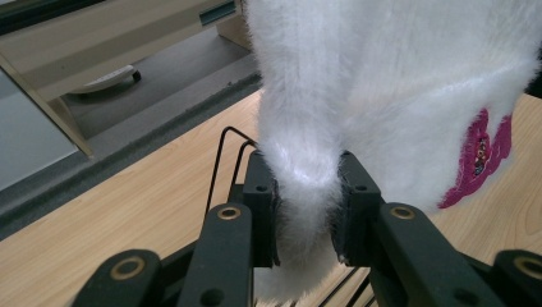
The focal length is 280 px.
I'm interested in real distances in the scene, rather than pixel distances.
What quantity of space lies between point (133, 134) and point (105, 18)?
0.55 m

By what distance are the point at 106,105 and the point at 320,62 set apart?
1844 mm

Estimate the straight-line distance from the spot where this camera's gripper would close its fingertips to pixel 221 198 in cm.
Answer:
30.4

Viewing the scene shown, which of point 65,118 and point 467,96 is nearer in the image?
point 467,96

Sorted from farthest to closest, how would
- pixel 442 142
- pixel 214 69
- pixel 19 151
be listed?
pixel 214 69 → pixel 19 151 → pixel 442 142

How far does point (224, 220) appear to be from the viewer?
65 mm

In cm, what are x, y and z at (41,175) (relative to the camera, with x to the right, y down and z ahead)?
(-103.8, 10.0, 124.2)

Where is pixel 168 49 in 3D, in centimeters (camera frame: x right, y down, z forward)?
(-73.7, -74.6, 197.3)

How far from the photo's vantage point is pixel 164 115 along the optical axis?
1.50m

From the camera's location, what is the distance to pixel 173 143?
0.49 meters

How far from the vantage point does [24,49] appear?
101.1cm

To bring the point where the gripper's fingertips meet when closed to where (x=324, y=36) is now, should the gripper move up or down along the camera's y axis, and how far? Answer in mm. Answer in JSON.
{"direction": "up", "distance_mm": 38}

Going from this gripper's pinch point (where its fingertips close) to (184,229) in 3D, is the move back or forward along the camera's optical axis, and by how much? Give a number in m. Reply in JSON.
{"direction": "forward", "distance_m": 0.262}

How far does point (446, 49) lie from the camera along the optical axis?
97mm

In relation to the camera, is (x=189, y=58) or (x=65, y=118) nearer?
(x=65, y=118)

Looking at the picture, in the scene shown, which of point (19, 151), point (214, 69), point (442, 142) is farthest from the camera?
point (214, 69)

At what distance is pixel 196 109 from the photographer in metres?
1.51

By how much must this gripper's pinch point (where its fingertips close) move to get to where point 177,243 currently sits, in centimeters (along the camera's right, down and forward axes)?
(-13.3, 11.1, 25.0)

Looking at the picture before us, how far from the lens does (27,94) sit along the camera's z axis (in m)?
1.06

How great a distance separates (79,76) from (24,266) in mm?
1060

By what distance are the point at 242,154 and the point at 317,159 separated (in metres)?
0.37

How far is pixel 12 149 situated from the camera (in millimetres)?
1123

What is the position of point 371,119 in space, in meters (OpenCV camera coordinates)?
(0.035, -0.012, 0.096)

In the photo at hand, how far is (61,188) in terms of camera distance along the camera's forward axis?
4.112 ft

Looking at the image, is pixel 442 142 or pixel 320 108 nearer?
pixel 320 108

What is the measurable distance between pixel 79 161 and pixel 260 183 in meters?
1.54
